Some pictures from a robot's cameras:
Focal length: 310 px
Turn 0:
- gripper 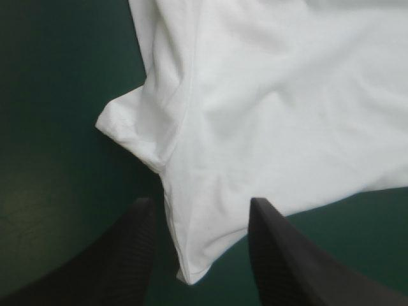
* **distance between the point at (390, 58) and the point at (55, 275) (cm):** 28.8
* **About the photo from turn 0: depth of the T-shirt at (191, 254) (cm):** 22.0
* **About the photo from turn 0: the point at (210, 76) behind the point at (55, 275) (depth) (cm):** 17.4
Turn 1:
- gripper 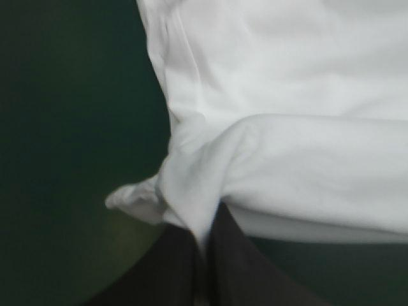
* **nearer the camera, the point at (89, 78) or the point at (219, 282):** point at (219, 282)
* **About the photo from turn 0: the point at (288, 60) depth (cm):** 25.4
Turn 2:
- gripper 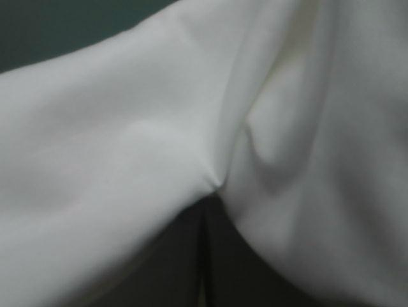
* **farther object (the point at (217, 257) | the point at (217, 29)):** point at (217, 29)
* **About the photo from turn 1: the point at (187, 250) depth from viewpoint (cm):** 8.1
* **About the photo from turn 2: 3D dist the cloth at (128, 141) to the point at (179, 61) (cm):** 3.7
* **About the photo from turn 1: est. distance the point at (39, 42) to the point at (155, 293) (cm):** 27.1
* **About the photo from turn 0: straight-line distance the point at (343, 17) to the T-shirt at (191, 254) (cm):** 22.1
